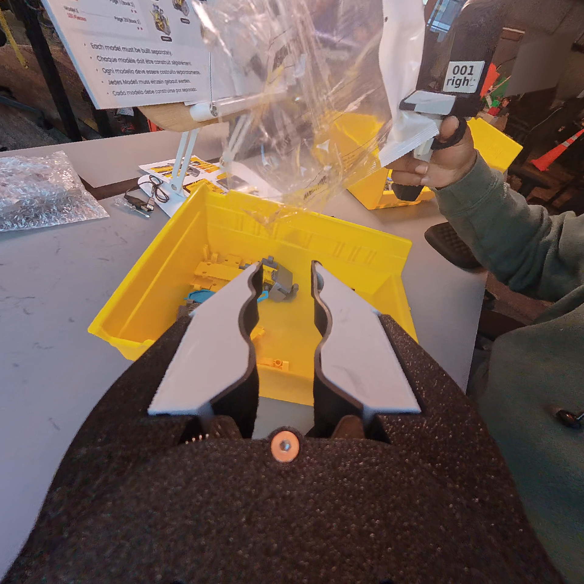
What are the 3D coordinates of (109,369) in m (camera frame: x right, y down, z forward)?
(-0.176, 0.075, 0.237)

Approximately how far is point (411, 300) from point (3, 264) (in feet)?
1.772

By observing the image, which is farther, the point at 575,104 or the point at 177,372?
the point at 575,104

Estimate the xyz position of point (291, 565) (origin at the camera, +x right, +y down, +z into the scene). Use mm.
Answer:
(0, 42, 38)

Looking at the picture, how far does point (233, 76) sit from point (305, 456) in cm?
40.5

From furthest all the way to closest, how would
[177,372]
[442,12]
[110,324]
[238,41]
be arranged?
[442,12]
[238,41]
[110,324]
[177,372]

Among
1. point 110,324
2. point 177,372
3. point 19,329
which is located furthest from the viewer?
point 19,329

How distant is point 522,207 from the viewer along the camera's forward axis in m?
0.372

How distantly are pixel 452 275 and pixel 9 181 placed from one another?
2.271 ft

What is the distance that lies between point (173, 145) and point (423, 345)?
2.043 ft

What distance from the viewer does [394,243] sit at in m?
0.325

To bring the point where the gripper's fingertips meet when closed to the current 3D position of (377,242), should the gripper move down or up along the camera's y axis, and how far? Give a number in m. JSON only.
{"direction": "up", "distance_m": 0.051}

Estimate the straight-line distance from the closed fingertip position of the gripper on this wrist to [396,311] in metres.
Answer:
0.219

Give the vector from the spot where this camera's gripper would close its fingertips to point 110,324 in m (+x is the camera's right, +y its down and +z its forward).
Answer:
(-0.128, 0.038, 0.020)

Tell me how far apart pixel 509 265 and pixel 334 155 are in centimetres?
40.3

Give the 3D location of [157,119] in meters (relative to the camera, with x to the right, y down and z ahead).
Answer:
(-0.134, -0.172, 0.244)

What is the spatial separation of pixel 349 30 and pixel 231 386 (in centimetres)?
21.1

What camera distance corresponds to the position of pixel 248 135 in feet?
1.109

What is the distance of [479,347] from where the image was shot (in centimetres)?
44.8

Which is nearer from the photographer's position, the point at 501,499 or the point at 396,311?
the point at 501,499

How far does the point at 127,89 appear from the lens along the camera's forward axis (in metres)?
0.212

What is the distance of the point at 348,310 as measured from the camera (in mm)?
99

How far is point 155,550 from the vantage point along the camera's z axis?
3.9 centimetres

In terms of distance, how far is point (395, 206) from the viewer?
23.40 inches

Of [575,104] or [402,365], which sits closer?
[402,365]

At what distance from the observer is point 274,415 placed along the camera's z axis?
0.810 ft

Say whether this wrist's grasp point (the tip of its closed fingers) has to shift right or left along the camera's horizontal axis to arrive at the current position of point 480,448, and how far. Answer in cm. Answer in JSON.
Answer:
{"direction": "right", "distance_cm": 4.3}
